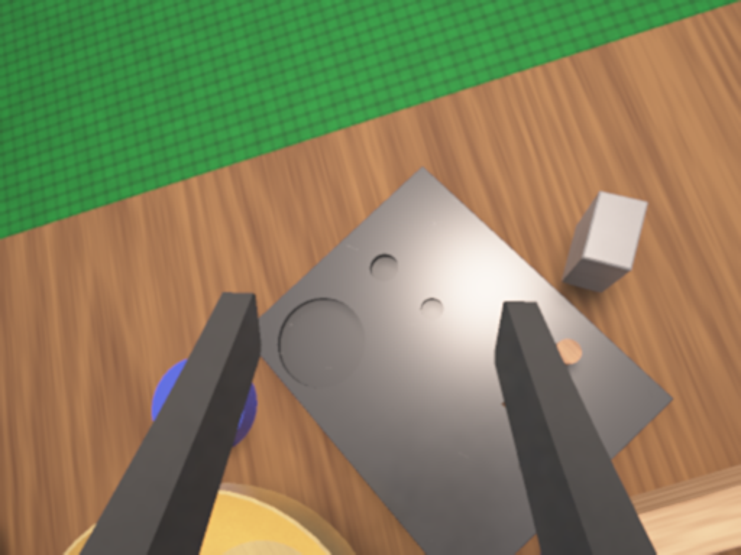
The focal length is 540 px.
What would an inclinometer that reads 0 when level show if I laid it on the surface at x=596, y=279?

Approx. 90°

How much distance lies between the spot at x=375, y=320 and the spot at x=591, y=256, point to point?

Approx. 11 cm

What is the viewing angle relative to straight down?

Approx. 16°

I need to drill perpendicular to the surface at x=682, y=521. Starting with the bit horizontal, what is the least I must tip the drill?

Approx. 90°

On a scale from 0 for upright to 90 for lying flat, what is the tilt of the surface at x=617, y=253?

Approx. 90°

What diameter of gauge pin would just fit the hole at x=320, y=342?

Approx. 5 cm

